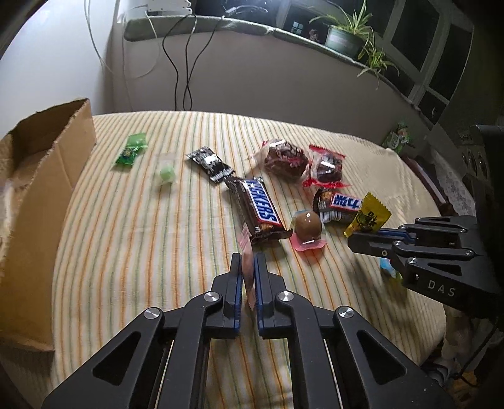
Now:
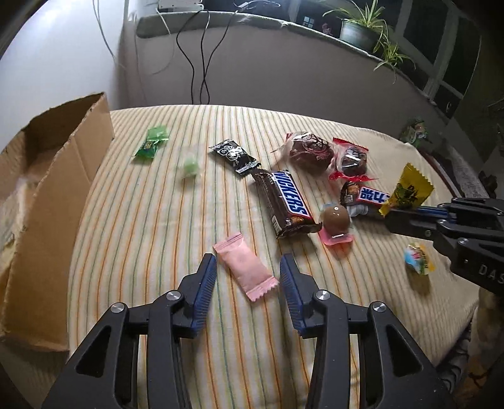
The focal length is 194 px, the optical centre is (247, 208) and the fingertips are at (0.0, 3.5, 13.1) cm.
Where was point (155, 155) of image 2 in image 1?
[134, 162]
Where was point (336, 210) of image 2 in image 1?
[308, 217]
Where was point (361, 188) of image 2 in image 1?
[335, 194]
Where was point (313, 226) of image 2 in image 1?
[283, 232]
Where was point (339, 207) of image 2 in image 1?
[311, 214]
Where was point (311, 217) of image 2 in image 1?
[281, 224]
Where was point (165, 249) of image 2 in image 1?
[141, 256]
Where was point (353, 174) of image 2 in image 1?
[328, 181]
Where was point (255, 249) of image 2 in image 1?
[226, 255]
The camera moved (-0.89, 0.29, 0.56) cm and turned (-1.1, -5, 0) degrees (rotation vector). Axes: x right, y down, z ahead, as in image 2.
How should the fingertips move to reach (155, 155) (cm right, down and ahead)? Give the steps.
In image 1: (134, 162)
Lens distortion: too large to triangulate
Depth by eye ≈ 18.1 cm
Right of the camera ≈ -9.6 cm
Down from the camera ≈ -5.6 cm
From the fingertips = (right, down, depth) − fingertips = (-9.6, -5.6, 18.1) − (0.0, 3.5, 13.1) = (-9.6, -9.1, 5.0) cm
Would the fingertips close on that exact spot? no
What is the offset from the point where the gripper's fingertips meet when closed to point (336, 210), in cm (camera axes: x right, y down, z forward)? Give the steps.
In image 1: (308, 217)
Lens distortion: small
Corrected for the turn = (308, 217) rotated by (1.1, 5, 0) degrees = (327, 213)
Shift in x = 327 − 336 = -9 px, too small to triangulate
Depth by eye ≈ 15.4 cm
Right of the camera ≈ 7.6 cm
Down from the camera ≈ 0.2 cm
From the fingertips = (right, down, depth) − fingertips = (7.6, 0.2, 15.4) − (0.0, 3.5, 13.1) = (7.6, -3.3, 2.3) cm
Would the fingertips close on that exact spot? no
